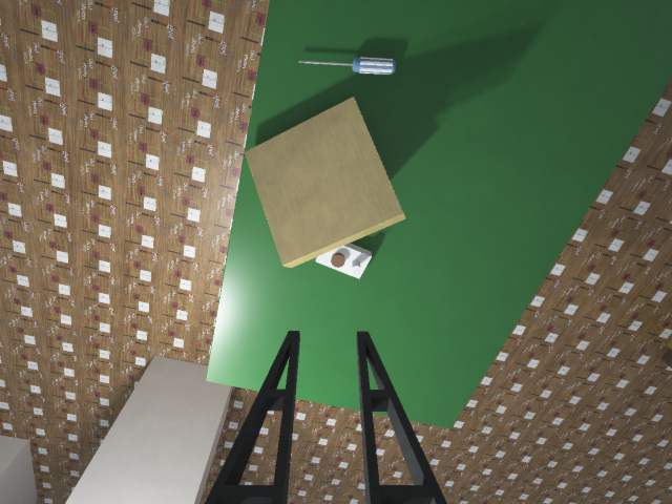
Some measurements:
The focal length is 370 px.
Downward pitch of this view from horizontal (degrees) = 63
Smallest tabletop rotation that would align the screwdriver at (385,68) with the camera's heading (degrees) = 87
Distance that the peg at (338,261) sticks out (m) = 0.009
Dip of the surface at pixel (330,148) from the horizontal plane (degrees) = 38
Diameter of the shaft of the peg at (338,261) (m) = 0.024
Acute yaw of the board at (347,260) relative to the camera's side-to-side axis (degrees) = 25
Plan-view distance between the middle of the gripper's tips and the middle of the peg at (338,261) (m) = 0.210
